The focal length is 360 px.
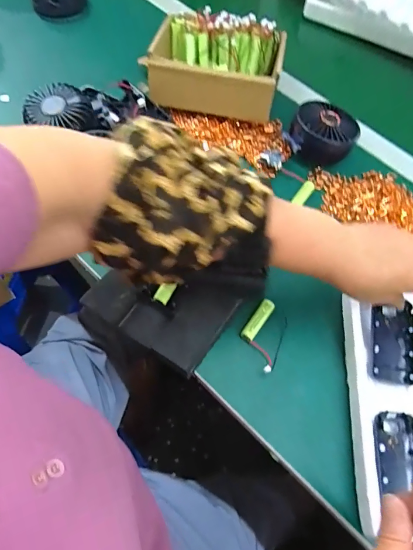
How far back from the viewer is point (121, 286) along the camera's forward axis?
0.372 meters

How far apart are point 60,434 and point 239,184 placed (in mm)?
217

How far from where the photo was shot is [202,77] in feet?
1.586

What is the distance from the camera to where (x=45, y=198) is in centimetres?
23.3

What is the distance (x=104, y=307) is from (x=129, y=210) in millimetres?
160

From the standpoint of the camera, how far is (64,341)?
23.26 inches

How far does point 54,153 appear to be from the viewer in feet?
0.761

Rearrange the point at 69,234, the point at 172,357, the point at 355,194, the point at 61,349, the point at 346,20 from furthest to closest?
1. the point at 346,20
2. the point at 61,349
3. the point at 355,194
4. the point at 172,357
5. the point at 69,234

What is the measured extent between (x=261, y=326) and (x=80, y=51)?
59.8 cm

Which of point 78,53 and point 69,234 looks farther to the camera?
point 78,53

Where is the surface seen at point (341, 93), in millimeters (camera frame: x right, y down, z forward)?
(263, -346, 738)

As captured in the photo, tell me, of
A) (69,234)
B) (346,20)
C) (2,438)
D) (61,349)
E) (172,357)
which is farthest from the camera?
(346,20)

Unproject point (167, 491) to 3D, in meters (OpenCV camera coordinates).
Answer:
(-0.060, 0.337, 0.533)

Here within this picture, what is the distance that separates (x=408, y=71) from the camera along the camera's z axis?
2.189 ft

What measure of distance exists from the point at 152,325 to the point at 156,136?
18.2cm

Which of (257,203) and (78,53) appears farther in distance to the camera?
(78,53)

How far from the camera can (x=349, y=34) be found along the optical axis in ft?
2.179

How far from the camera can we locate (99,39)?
68.8cm

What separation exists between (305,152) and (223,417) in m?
0.774

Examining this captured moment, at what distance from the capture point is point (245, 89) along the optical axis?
1.586 feet

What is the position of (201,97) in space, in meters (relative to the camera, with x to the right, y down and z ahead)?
(-0.006, -0.225, 0.493)

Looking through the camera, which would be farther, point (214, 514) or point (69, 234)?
point (214, 514)

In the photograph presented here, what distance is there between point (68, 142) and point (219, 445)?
0.957 m
